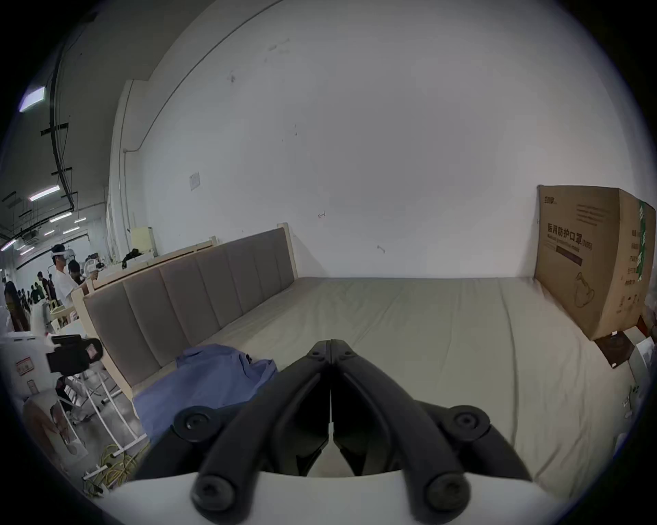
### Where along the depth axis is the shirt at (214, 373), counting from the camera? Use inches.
About 18.9 in

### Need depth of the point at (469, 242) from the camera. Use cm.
About 81.3 cm

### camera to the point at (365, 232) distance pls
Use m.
About 1.045 m

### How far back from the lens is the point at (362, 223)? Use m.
About 1.035 m

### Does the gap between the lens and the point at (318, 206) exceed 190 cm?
No

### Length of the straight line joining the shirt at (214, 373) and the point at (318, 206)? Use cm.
About 97.6 cm

